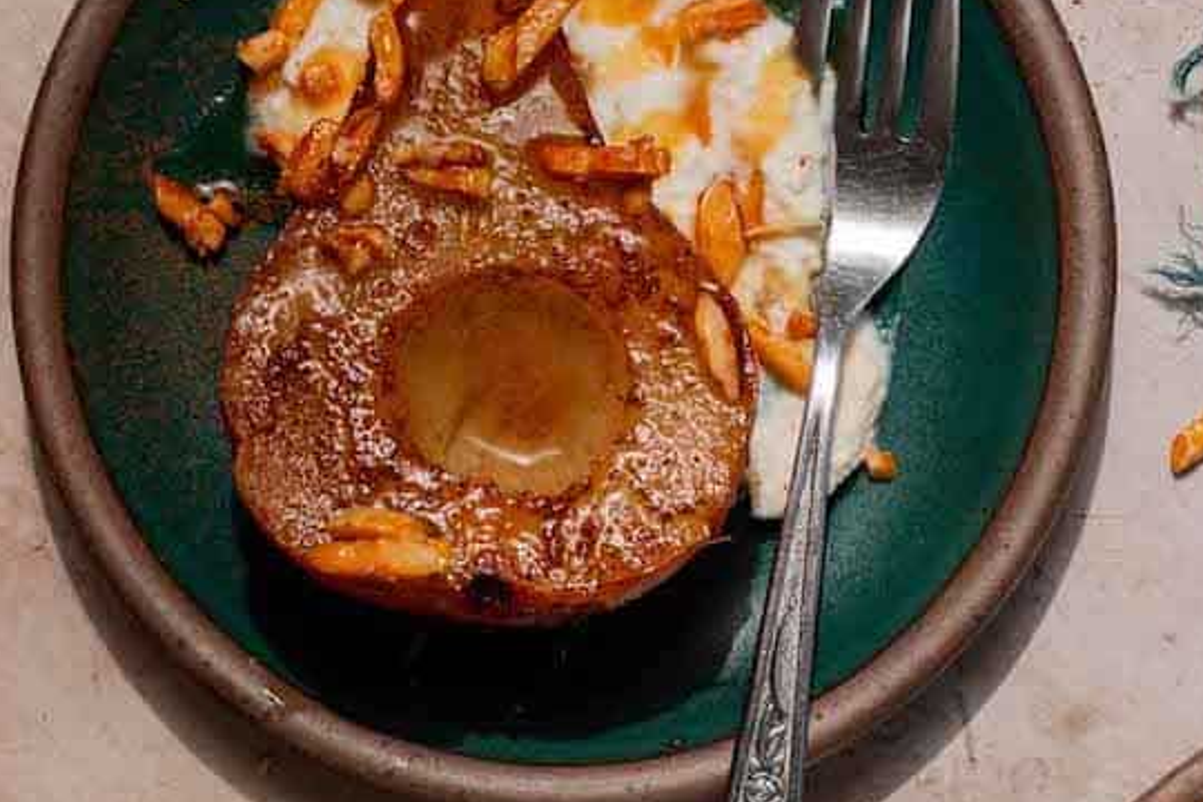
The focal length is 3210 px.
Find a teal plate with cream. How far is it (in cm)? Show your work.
Position in the image: (696, 627)
Edges: (30, 130), (1079, 451)
Apparent span = √((1079 - 30)² + (451 - 130)²) = 1097 px
Real span ≈ 17.1 cm
Depth = focal length · real span / apparent span = 3210 · 17.1 / 1097 = 50.0 cm
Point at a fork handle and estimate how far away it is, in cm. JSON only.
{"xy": [776, 756], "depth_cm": 47.8}
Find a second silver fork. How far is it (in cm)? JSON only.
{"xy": [852, 279], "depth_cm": 49.8}
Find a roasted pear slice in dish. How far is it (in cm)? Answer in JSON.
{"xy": [486, 330], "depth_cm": 47.9}
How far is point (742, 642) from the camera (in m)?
0.498
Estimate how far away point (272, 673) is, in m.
0.488
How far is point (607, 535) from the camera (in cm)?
46.9
